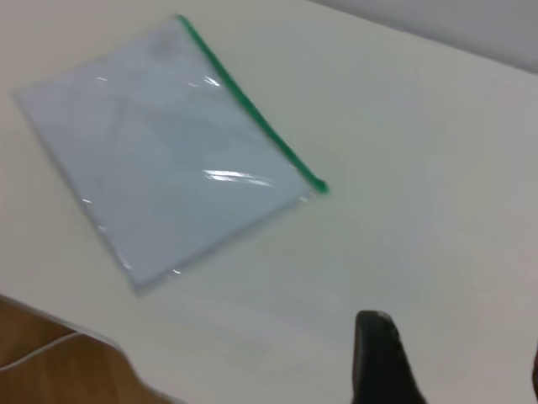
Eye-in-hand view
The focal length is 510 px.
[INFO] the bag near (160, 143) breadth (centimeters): 21.9
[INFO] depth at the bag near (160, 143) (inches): 21.6
